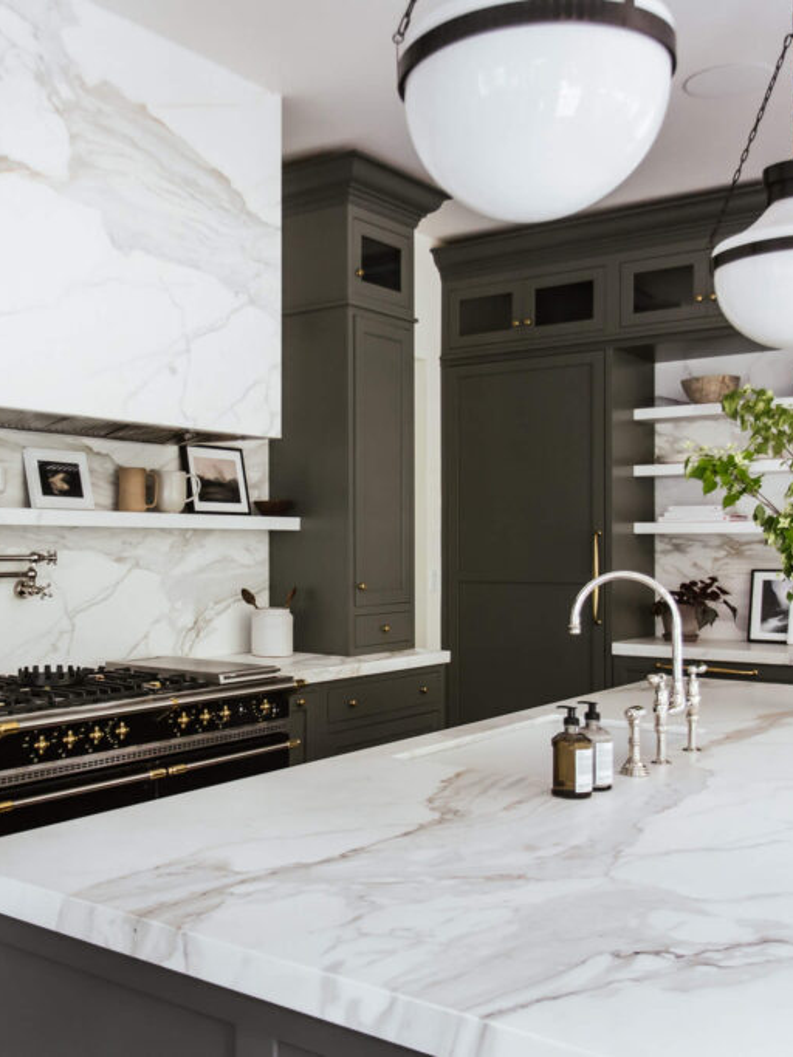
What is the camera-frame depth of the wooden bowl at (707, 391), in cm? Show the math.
Opposite edges: (682, 389), (740, 385)
Physical span across the view ≈ 26.9 cm
Span in the image = √((740 − 682)² + (389 − 385)²) = 58 px
Focal length ≈ 1110 px
Distance from the camera = focal length × physical span / span in the image = 1110 × 26.9 / 58 = 514.8 cm
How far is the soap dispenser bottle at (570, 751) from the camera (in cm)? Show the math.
Opposite edges: (572, 705), (572, 798)
Physical span across the view ≈ 16.0 cm
Span in the image = 798 − 705 = 93 px
Distance from the camera = focal length × physical span / span in the image = 1110 × 16.0 / 93 = 191.0 cm
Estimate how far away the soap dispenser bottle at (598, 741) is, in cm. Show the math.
Opposite edges: (592, 700), (606, 791)
Physical span across the view ≈ 16.1 cm
Span in the image = √((606 − 592)² + (791 − 700)²) = 92 px
Distance from the camera = focal length × physical span / span in the image = 1110 × 16.1 / 92 = 194.2 cm
